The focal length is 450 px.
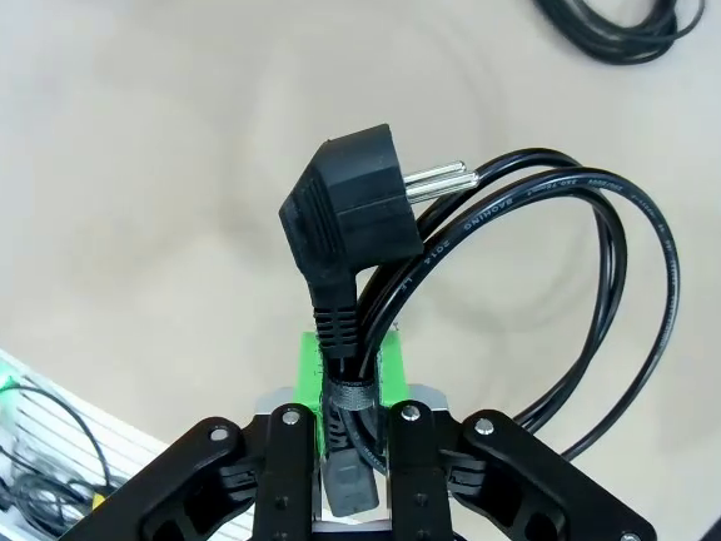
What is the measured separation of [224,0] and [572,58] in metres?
0.220

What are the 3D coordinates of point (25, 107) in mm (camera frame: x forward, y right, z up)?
(232, -225, 112)

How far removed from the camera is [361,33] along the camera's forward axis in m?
0.241

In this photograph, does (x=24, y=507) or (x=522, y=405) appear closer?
(x=522, y=405)

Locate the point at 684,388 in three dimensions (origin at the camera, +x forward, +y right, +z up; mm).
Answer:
(336, 302, -107)

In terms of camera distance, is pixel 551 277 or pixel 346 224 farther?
pixel 551 277

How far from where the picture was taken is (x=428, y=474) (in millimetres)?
90

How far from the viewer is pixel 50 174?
0.248 metres

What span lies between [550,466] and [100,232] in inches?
11.11

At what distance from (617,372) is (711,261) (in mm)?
127

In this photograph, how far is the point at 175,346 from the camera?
11.34 inches

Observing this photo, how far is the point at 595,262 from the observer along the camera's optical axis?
293 millimetres

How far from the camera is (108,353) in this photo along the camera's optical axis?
287mm

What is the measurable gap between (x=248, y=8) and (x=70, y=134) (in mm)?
138

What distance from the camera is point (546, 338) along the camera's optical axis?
1.006 ft

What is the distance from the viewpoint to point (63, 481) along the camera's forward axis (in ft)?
1.583

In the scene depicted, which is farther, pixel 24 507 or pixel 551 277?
pixel 24 507
